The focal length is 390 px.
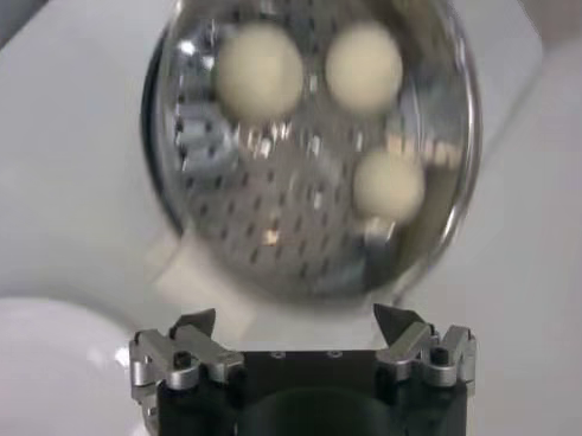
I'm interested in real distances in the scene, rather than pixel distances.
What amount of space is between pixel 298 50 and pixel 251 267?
0.662 ft

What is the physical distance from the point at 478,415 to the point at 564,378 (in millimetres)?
102

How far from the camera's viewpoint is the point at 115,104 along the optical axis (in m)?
0.424

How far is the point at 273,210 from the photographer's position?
0.360m

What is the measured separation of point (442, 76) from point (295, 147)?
15.9 cm

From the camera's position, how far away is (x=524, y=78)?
73.3 cm

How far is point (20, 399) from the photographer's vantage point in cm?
39.5

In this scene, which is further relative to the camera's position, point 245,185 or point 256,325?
point 256,325

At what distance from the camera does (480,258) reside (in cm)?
59.8

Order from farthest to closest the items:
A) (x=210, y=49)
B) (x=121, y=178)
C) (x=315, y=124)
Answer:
(x=121, y=178)
(x=315, y=124)
(x=210, y=49)

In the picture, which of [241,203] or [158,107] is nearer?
[158,107]

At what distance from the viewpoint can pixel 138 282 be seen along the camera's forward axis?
445 mm

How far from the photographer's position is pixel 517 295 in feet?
1.720

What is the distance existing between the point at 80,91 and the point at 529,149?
2.194 feet

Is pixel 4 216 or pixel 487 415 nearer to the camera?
pixel 4 216

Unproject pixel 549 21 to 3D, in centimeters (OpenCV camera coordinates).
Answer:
(53.2, -40.4, 82.0)

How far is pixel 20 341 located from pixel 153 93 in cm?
30.2

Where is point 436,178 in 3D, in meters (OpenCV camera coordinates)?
(0.151, -0.041, 0.412)

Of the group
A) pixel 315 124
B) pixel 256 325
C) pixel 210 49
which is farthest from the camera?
pixel 256 325

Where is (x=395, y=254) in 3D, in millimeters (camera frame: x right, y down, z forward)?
(104, 36, 392)

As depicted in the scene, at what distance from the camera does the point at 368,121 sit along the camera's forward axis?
392 millimetres

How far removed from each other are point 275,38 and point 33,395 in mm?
430

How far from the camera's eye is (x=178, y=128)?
1.028ft
